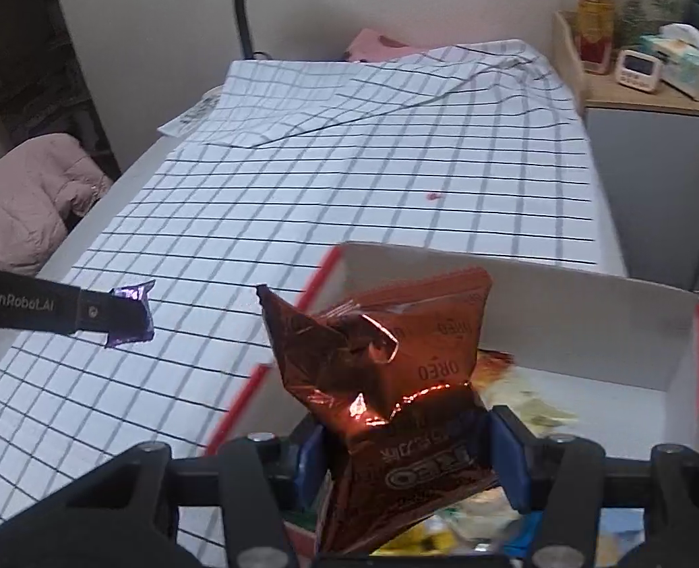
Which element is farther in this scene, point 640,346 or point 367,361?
point 640,346

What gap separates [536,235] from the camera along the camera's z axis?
1.714ft

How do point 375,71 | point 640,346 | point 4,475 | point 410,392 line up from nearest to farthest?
1. point 410,392
2. point 640,346
3. point 4,475
4. point 375,71

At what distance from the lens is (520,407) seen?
0.314 metres

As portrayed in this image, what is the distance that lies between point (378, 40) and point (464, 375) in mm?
1061

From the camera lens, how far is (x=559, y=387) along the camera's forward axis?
0.376 m

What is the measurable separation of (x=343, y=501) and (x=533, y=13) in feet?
3.561

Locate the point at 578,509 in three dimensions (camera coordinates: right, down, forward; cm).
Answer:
(3.4, 3.4, 6.5)

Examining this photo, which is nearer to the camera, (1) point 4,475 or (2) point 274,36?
(1) point 4,475

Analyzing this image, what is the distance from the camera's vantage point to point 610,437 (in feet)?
1.092

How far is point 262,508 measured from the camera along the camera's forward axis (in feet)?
0.238

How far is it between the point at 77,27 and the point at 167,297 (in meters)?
1.108

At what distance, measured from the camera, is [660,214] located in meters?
0.792

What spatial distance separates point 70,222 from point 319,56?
2.504 feet

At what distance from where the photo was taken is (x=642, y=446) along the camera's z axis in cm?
31.8

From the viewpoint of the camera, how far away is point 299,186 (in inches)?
27.02

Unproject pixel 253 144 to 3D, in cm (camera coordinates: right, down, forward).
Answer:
(-16.5, -23.3, 81.4)

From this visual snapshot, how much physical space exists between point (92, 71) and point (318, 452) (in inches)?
59.32

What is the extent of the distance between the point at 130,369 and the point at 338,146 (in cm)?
45.3

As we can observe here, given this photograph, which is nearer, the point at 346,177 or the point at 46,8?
the point at 346,177

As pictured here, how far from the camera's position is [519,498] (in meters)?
0.096

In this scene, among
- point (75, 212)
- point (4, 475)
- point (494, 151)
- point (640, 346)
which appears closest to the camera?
point (640, 346)

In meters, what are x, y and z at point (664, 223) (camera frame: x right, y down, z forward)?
(0.585, -0.119, 0.804)
